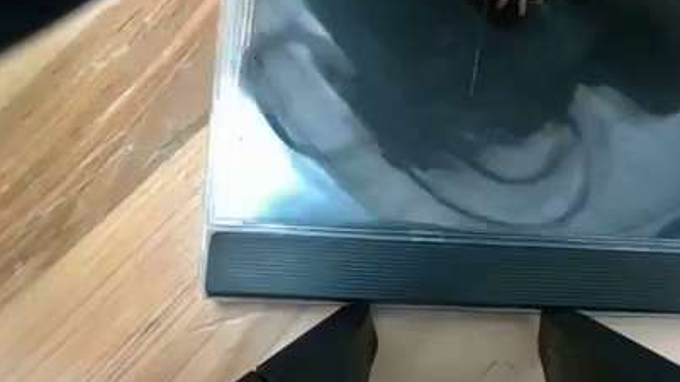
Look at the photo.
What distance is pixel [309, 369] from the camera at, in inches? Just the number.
3.0
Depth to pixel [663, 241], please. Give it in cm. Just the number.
10.1
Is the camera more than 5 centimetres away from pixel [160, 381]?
yes
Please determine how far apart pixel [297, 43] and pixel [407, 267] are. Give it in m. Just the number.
0.052
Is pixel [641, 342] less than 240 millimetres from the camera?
yes
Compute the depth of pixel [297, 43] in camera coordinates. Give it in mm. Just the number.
118
